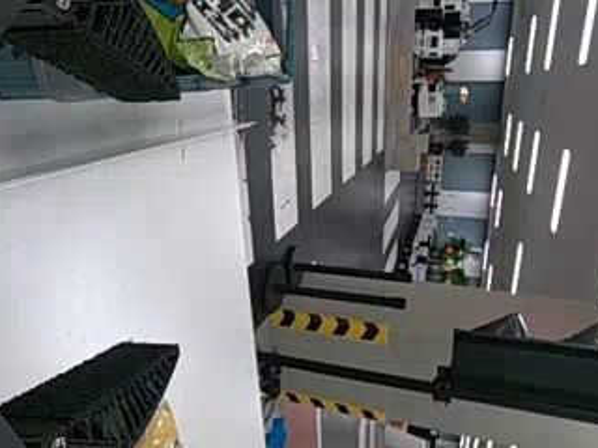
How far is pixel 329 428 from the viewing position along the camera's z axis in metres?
4.609

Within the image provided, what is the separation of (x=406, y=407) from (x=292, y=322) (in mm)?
939

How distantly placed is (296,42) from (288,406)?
2.645 metres

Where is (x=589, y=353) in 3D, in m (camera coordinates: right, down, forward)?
(1.146, 0.514, 1.498)

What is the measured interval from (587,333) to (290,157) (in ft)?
6.655

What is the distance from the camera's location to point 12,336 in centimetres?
37.4

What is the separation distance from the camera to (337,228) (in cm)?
424.5

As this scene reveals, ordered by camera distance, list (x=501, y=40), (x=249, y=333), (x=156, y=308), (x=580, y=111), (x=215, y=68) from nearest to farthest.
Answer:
(x=215, y=68)
(x=156, y=308)
(x=249, y=333)
(x=580, y=111)
(x=501, y=40)

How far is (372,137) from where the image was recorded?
556.3cm

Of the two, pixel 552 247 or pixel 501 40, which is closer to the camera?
pixel 552 247

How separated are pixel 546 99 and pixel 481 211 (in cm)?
753.6

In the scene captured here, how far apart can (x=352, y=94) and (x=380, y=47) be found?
1.645 meters

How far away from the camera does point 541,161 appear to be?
7.176 metres

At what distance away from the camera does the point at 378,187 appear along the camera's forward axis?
6.232 meters

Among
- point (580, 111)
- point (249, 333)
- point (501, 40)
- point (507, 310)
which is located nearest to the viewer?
point (249, 333)

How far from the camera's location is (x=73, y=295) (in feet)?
1.407

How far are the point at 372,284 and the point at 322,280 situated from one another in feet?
1.374

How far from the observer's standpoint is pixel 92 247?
0.446 meters

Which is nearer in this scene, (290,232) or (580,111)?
(290,232)

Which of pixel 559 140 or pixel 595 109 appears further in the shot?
pixel 559 140

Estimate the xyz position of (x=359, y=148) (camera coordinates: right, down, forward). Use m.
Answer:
(0.737, -0.909, 4.819)

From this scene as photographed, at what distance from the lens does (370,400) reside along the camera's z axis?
106.16 inches

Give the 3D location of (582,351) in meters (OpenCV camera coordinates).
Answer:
(1.123, 0.509, 1.509)
